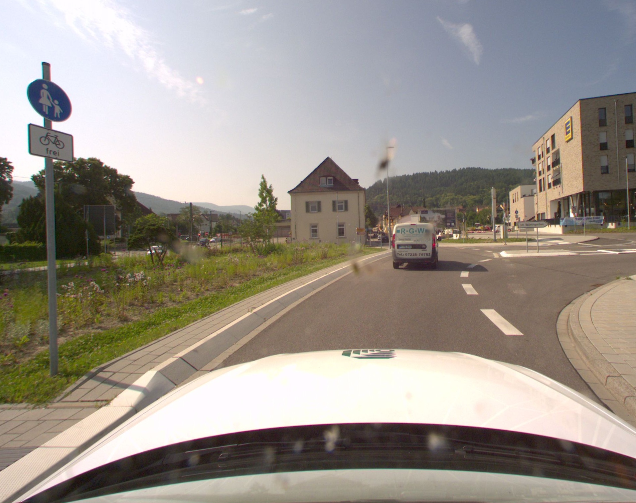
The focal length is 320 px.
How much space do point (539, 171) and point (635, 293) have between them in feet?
213

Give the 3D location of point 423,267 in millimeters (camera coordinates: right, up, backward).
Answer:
(4395, -661, -12806)

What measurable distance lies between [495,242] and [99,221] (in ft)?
164

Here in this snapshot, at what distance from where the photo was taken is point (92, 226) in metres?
44.1

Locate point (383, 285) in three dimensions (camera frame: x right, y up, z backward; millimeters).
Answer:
(1852, -915, -8847)

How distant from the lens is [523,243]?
26932 mm

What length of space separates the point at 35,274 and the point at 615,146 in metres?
55.3

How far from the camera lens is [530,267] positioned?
11722 mm

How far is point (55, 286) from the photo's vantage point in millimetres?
12857

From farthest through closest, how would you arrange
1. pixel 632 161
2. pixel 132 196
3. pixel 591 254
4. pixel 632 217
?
pixel 132 196, pixel 632 161, pixel 632 217, pixel 591 254

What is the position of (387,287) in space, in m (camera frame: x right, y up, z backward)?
(1.91, -0.95, -8.53)

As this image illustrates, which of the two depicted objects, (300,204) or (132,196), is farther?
(132,196)

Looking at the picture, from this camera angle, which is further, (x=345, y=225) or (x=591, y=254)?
(x=345, y=225)

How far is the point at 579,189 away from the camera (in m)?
38.8

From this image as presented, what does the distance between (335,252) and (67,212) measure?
36.3 metres

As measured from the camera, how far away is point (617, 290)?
245 inches

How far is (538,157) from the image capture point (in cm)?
5649

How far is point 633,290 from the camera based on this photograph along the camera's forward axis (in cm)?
617

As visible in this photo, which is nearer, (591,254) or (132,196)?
(591,254)

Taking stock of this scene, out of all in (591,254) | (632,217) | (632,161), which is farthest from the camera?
(632,161)

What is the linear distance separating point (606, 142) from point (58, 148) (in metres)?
52.8

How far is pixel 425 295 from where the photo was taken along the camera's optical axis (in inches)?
289

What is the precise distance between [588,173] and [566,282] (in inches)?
1645
